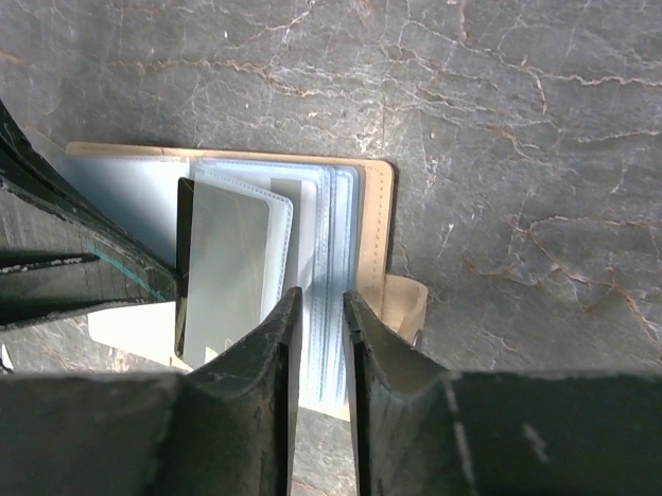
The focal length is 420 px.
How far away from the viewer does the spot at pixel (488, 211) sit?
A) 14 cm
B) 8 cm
A) 14 cm
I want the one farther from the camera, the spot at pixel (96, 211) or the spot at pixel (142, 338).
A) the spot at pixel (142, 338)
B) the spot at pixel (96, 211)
A) the spot at pixel (142, 338)
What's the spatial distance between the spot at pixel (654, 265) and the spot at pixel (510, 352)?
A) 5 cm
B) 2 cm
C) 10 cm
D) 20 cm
A) 5 cm
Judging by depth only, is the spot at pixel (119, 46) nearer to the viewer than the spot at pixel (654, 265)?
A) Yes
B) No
B) No
